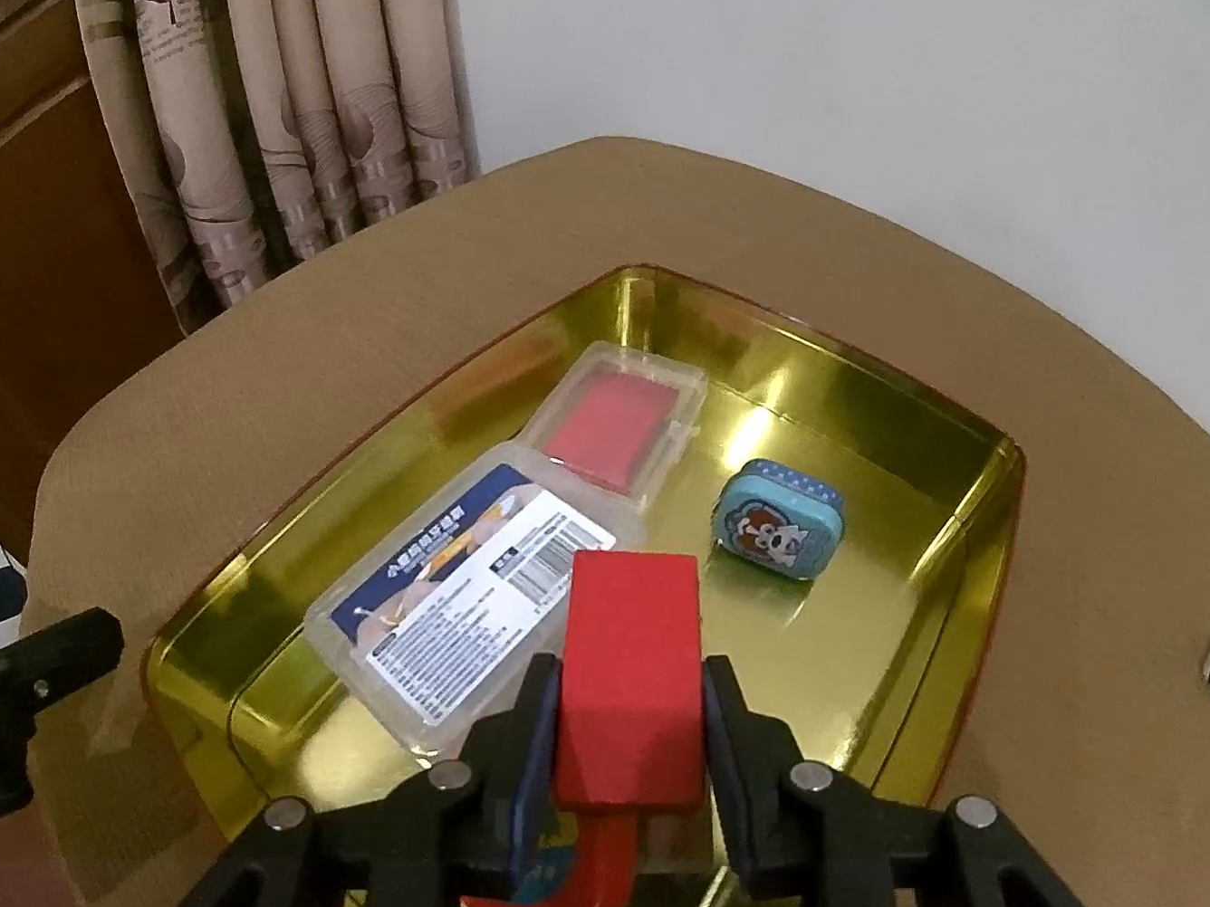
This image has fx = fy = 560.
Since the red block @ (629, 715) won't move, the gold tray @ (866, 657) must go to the left in the image to meet it.
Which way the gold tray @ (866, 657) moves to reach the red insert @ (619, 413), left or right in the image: left.
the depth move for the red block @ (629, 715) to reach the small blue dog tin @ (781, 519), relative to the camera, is farther
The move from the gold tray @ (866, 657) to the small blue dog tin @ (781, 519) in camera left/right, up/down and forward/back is 3.2 cm left, 4.7 cm up and 0.1 cm forward.
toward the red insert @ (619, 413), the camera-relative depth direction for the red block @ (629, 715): farther
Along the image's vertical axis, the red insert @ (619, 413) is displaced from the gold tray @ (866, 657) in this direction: up.
